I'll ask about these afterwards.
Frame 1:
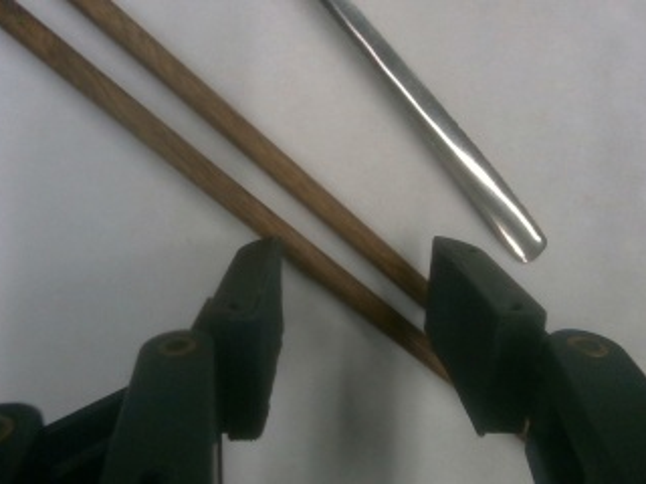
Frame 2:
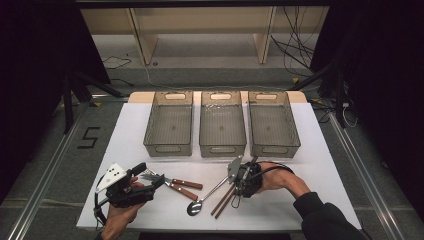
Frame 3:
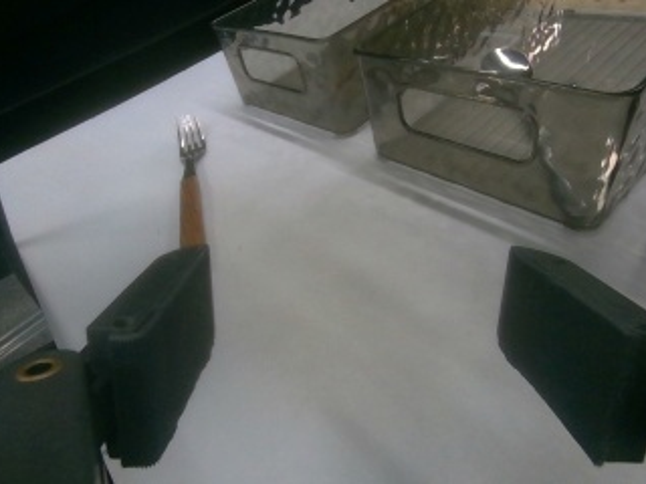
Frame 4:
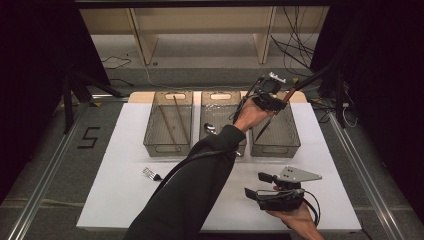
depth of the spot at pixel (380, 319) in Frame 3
8 inches
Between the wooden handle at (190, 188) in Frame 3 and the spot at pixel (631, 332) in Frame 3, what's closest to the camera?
the spot at pixel (631, 332) in Frame 3
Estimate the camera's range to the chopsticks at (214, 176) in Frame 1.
4 inches
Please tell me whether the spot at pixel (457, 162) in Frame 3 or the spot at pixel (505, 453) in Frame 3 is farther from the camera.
the spot at pixel (457, 162) in Frame 3
